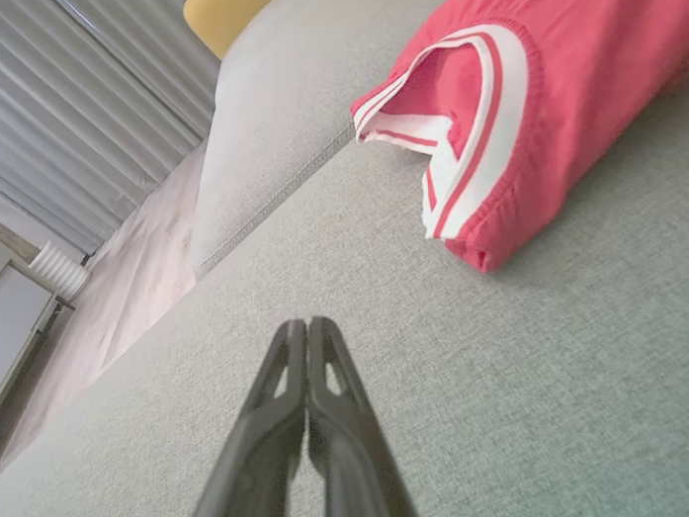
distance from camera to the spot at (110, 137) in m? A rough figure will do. About 3.6 meters from the camera.
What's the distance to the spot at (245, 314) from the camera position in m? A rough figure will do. 0.3 meters, roughly.
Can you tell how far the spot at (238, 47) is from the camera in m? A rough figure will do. The camera is 2.0 meters from the spot at (238, 47).
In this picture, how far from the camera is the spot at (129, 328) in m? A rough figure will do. 1.9 meters, roughly.
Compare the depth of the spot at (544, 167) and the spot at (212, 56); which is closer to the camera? The spot at (544, 167), by the look of it.
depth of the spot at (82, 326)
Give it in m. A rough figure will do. 2.5 meters from the camera.
